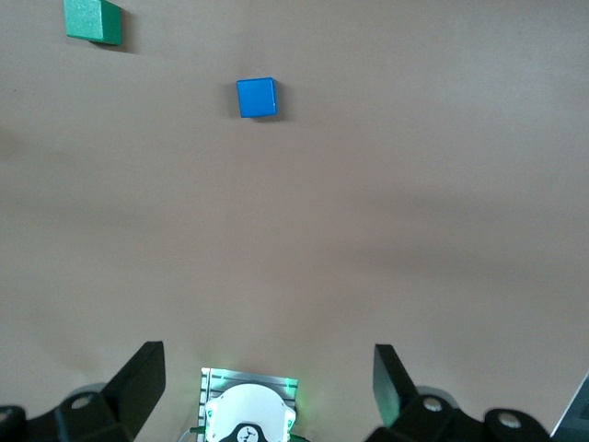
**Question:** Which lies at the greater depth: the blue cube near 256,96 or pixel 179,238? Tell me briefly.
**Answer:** Pixel 179,238 is farther.

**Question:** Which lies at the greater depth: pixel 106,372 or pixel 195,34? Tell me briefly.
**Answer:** Pixel 106,372 is farther.

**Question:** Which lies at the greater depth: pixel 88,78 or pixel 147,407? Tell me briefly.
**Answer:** Pixel 88,78 is farther.

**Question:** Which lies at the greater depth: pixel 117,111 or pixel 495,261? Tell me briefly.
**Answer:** Pixel 495,261 is farther.

